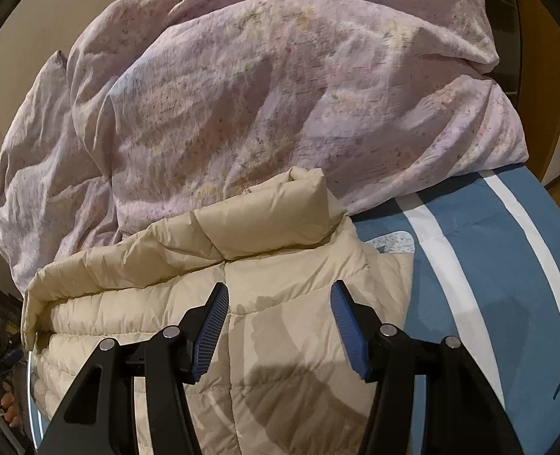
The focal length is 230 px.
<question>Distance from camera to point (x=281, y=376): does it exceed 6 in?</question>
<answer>No</answer>
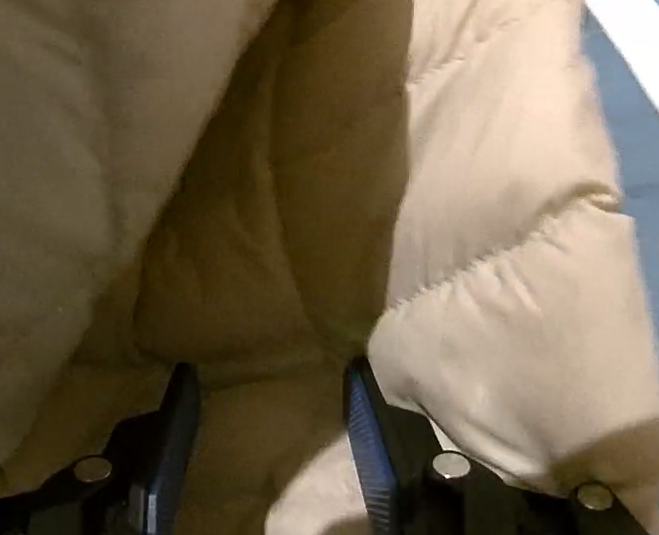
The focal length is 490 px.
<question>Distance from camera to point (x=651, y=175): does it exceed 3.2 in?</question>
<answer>Yes</answer>
